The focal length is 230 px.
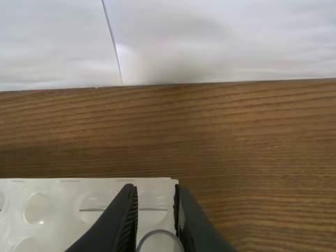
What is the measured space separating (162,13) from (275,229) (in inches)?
8.34

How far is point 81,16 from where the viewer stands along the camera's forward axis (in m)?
0.20

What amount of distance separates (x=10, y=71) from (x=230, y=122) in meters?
0.26

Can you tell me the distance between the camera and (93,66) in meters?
0.25

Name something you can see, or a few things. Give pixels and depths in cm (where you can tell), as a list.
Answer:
- rack (100, 192): 12.3 cm
- test tube (156, 242)

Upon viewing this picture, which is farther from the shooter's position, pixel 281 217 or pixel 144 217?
pixel 281 217

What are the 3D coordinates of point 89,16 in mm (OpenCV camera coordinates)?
(-69, -96, 198)

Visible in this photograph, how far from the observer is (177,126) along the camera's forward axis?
0.25 meters

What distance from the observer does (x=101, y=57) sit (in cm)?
23.8

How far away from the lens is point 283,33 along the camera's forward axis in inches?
8.81

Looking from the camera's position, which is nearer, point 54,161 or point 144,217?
point 144,217

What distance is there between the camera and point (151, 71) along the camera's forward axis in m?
0.26

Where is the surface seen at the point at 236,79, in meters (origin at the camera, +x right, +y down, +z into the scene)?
(0.082, -0.055, 0.280)

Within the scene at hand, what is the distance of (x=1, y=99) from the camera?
269mm

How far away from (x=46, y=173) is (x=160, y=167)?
11.4 cm

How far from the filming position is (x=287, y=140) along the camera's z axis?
0.798ft

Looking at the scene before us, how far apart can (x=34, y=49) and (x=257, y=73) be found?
24.4 cm

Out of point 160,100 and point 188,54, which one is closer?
point 188,54
